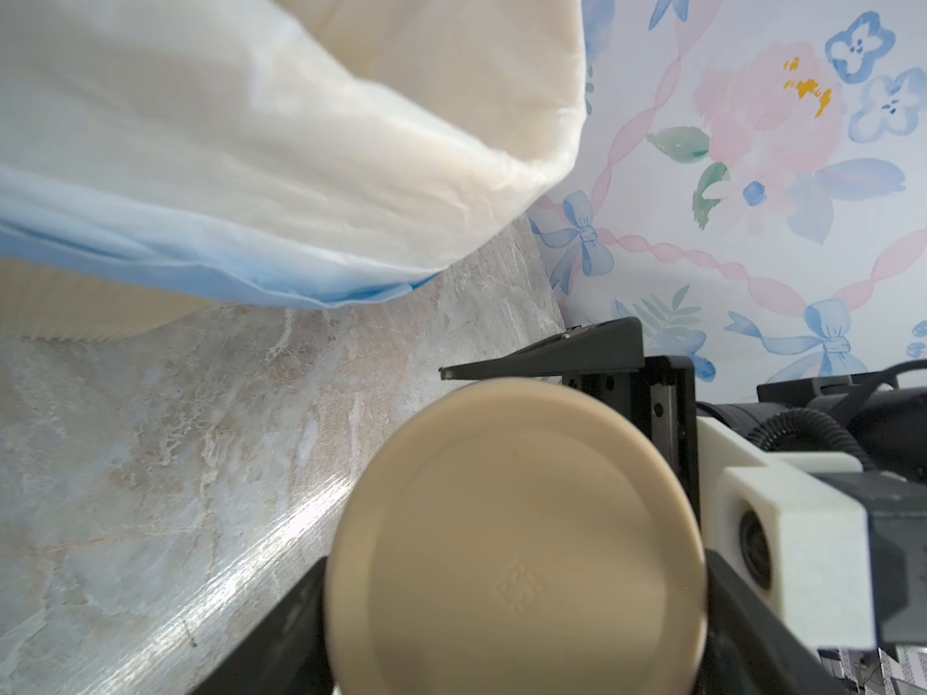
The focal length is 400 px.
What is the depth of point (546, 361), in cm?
16.0
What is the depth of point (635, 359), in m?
0.158
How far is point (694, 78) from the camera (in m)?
0.544
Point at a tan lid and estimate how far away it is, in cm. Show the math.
Position in the image: (515, 567)
Edges: (335, 536), (699, 536)
Size in pixels = 699 - 335 = 364 px
True size ≈ 7.3 cm
Distance from the camera = focal length × true size / size in pixels = 400 × 7.3 / 364 = 8.0 cm
